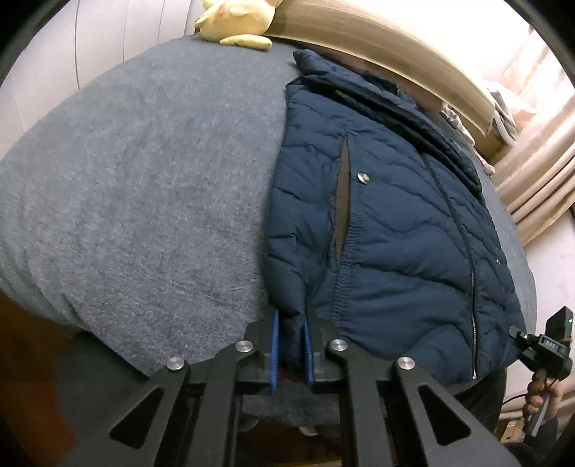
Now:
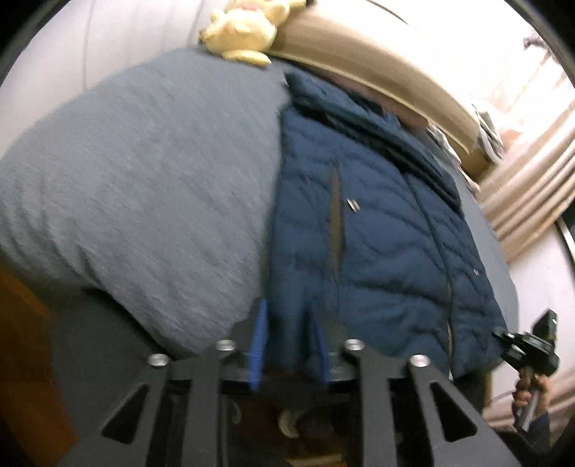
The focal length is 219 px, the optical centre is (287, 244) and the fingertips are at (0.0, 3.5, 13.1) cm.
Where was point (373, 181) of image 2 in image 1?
[387, 157]
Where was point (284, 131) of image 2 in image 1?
[289, 104]
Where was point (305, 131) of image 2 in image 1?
[313, 105]
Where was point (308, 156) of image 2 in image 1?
[315, 128]
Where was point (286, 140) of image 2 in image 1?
[290, 113]
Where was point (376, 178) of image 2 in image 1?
[391, 154]
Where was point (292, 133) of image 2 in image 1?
[298, 106]
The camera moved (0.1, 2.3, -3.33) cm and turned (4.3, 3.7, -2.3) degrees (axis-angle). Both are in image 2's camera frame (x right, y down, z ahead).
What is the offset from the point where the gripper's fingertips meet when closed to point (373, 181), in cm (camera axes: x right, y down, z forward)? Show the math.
Match in image 1: (387, 157)
Lens distortion: too large to triangulate
Estimated depth ≈ 24.9 cm
Right of the camera ≈ 10.7 cm
Down from the camera ≈ -7.9 cm
Offset = (right, down, depth) - fingertips = (10.7, -7.9, 24.9) - (0.0, 3.5, 13.1) = (10.7, -11.4, 11.8) cm
Is that point where the fingertips would close? no
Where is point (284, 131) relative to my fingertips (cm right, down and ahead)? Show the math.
Match in image 1: (289, 104)
Lens distortion: too large to triangulate
Estimated depth ≈ 25.6 cm
Right of the camera ≈ -0.3 cm
Down from the camera ≈ -14.6 cm
Offset = (right, down, depth) - fingertips = (-0.3, -14.6, 25.6) - (0.0, 3.5, 13.1) = (-0.3, -18.1, 12.5) cm
Is that point where the fingertips would close? no
